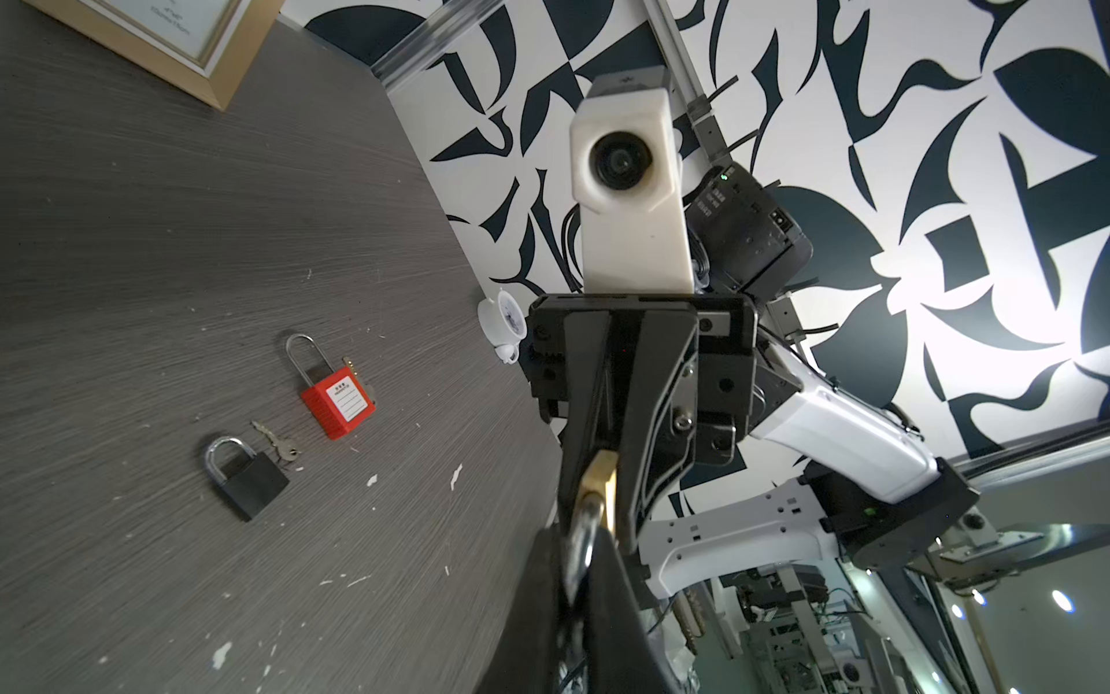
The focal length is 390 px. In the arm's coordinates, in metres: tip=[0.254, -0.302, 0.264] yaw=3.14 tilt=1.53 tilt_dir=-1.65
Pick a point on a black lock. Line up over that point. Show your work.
Black lock: at (249, 474)
Where the gripper would land: (565, 556)
Error right in the image ≈ -0.009 m
Error up in the image ≈ 0.118 m
Image right, in the arm's axes = (cos(yaw), sin(yaw)) = (cos(3.14), sin(3.14)) = (-1.000, 0.002)
Image up, in the arm's axes = (-sin(yaw), cos(yaw)) = (-0.002, -1.000)
Move = error right * image right + error up * image up = -0.009 * (-1.000, 0.002) + 0.118 * (-0.002, -1.000) = (0.009, -0.118) m
Target = tip + move = (0.254, -0.302) + (0.009, -0.118) = (0.263, -0.420) m
Distance to move = sqrt(0.009^2 + (-0.118)^2) = 0.118 m
Lined up to begin with (within 0.02 m)? 0.118 >= 0.02, so no
